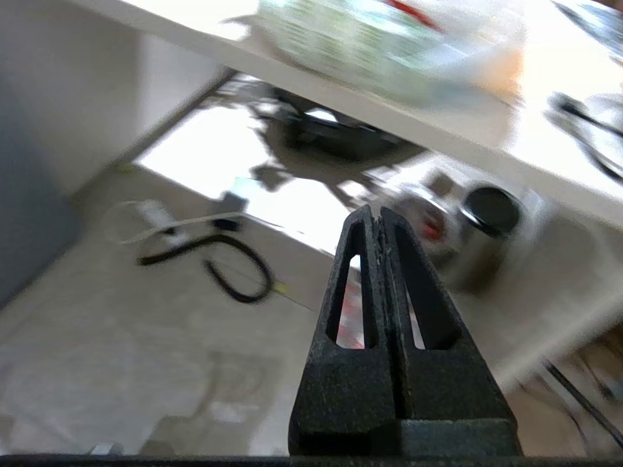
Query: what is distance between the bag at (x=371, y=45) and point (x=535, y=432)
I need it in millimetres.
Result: Approximately 1153 mm
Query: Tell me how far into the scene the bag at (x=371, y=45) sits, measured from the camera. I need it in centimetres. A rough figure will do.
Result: Approximately 47 cm
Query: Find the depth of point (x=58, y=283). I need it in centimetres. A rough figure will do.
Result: Approximately 126 cm
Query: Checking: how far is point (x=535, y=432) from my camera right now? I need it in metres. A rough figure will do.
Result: Approximately 1.13 m
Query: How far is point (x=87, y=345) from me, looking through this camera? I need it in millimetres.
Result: Approximately 1159 mm
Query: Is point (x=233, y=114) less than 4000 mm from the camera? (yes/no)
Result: Yes
